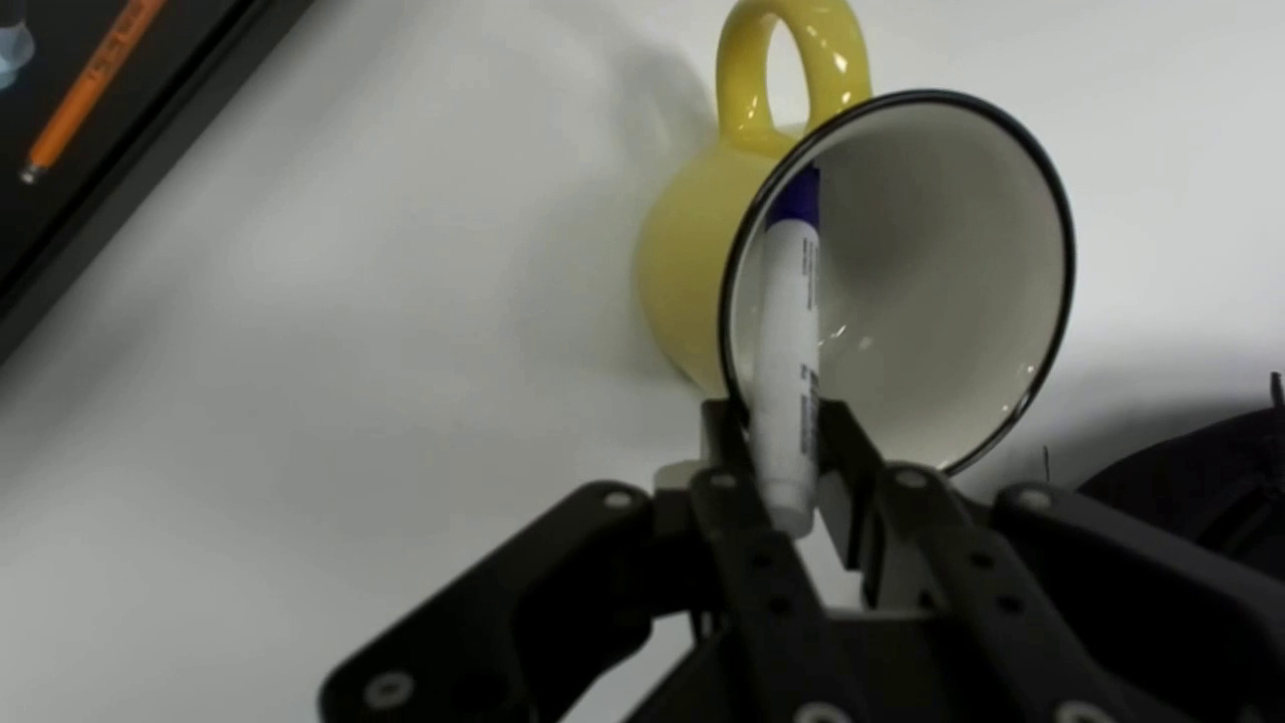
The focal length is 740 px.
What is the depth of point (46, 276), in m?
0.19
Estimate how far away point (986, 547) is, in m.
0.10
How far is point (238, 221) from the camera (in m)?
0.22
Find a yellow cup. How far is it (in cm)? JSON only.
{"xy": [689, 227], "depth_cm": 22.9}
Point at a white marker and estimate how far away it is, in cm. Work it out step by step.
Pixel: (783, 415)
Edge pixels: (757, 351), (817, 352)
Span in the image = √((817 - 757)² + (352 - 351)²) = 60 px
Physical span ≈ 1.3 cm
Distance from the camera = focal length × physical span / span in the image = 740 × 1.3 / 60 = 16.0 cm
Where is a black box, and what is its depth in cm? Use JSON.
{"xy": [203, 48], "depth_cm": 17.8}
